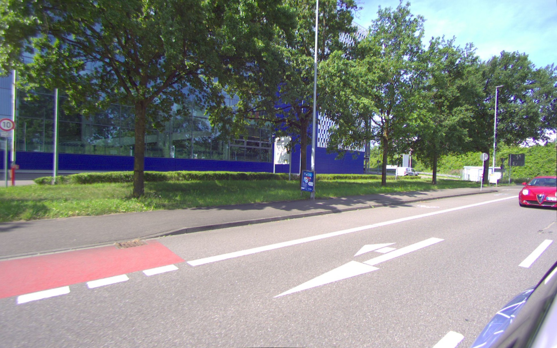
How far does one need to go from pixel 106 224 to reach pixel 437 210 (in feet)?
37.3

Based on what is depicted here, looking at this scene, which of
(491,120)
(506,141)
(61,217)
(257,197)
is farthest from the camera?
(506,141)

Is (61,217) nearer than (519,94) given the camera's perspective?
Yes

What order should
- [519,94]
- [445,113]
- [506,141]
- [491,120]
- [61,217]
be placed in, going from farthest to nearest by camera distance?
1. [506,141]
2. [491,120]
3. [519,94]
4. [445,113]
5. [61,217]

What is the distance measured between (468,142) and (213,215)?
28.3 metres

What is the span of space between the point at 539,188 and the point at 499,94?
82.7 feet

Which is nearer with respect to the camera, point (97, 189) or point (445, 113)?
point (97, 189)

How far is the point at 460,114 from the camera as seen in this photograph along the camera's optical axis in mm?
26855

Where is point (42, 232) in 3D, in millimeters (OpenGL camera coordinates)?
(-4952, -1265, -6133)

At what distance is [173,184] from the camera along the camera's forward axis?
1748 centimetres

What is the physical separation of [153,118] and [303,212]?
1282 cm

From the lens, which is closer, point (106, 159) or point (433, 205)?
point (433, 205)

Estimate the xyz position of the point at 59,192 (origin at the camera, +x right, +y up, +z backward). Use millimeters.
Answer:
(-9648, -936, -12936)

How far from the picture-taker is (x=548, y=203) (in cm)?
1238

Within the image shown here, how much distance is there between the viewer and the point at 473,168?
52452mm

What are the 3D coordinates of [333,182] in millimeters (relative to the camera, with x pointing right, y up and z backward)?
(5476, -1028, -26890)

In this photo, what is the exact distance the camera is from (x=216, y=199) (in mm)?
11502

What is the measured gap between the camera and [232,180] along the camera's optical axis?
23102 mm

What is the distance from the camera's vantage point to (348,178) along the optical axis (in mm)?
32959

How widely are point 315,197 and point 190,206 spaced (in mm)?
6072

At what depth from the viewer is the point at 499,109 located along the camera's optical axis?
35.4 meters

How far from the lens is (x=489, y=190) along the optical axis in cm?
2261

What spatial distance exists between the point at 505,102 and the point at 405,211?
30857mm
